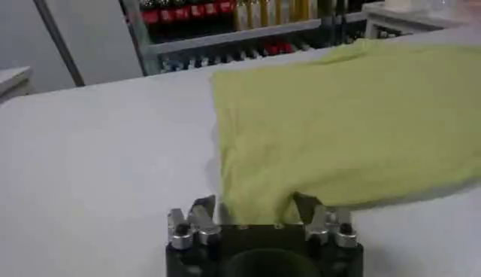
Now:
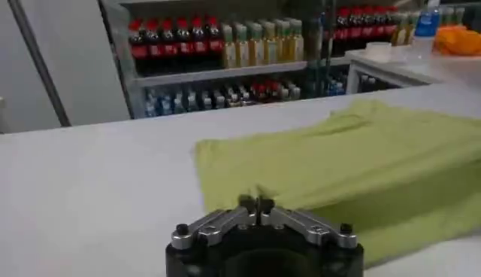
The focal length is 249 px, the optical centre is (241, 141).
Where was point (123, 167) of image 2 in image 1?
[145, 112]
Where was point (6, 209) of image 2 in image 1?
[50, 146]
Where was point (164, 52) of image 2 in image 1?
[176, 16]
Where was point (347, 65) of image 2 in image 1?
[364, 21]
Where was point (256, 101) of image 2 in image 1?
hidden
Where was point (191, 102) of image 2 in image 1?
hidden
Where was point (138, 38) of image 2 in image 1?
[149, 3]
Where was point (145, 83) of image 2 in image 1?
[159, 50]
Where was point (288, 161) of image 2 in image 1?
[297, 100]
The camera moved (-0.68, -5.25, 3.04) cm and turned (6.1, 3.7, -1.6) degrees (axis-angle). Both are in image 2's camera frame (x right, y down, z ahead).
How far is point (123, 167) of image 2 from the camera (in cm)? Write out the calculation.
Match in image 1: (145, 112)
Lens distortion: small
Without the rotation = (145, 112) rotated by (-6.1, -3.7, 1.6) degrees = (127, 135)
Parallax in y = 135 - 167 = -32 px
Pixels from centre = 135 - 141 = -6 px
Depth = (focal length · move down - pixels from centre · move ahead) / parallax = (249 · (-5.25) - (-6) · 3.04) / (-32) = (-1307.25 - (-18.24)) / (-32) = -1289.01 / (-32) = 40.3 cm
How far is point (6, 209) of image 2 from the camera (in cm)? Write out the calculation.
Match in image 1: (50, 146)
Lens distortion: small
Without the rotation = (50, 146) rotated by (-6.1, -3.7, 1.6) degrees = (21, 168)
Parallax in y = 168 - 209 = -41 px
Pixels from centre = 168 - 141 = 27 px
Depth = (focal length · move down - pixels from centre · move ahead) / parallax = (249 · (-5.25) - 27 · 3.04) / (-41) = (-1307.25 - 82.08) / (-41) = -1389.33 / (-41) = 33.9 cm
